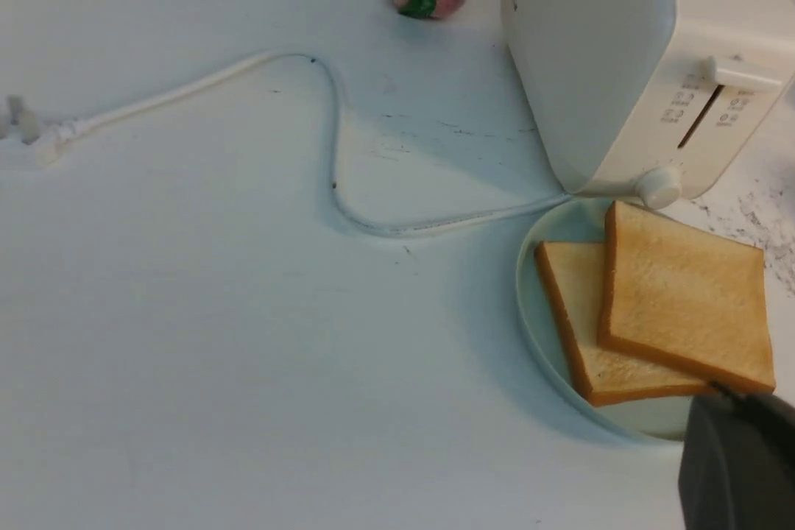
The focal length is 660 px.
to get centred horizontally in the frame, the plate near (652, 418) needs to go left.
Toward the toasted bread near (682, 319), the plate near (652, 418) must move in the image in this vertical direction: up.
